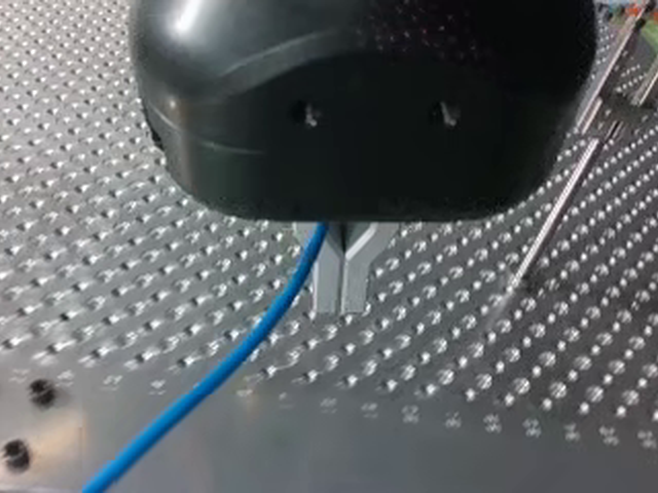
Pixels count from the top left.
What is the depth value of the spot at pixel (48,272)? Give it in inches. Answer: About 12.5 in from the camera.
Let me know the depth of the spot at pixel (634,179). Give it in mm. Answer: It's roughly 510 mm from the lens.
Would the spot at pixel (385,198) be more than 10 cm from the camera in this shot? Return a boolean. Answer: false
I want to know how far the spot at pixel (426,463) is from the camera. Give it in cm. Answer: Close to 27.8 cm.
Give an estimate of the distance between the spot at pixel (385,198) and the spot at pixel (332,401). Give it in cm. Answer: Roughly 22.2 cm in a straight line.
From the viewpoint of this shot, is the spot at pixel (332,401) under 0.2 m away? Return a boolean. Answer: false
